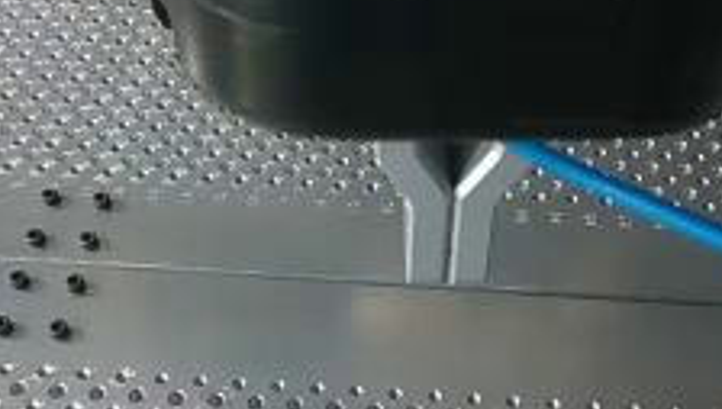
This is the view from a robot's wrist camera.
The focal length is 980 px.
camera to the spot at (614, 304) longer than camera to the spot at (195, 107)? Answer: No.
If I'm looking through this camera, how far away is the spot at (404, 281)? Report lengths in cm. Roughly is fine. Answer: It's 54 cm away.
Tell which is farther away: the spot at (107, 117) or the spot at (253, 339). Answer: The more distant is the spot at (107, 117).
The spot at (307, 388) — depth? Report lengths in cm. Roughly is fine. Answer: It's 50 cm away.
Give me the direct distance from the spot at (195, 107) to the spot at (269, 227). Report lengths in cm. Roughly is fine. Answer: roughly 11 cm
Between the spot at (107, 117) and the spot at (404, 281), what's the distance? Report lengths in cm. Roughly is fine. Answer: About 22 cm apart.
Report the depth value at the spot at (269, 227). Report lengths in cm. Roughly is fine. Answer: Roughly 57 cm from the viewpoint.
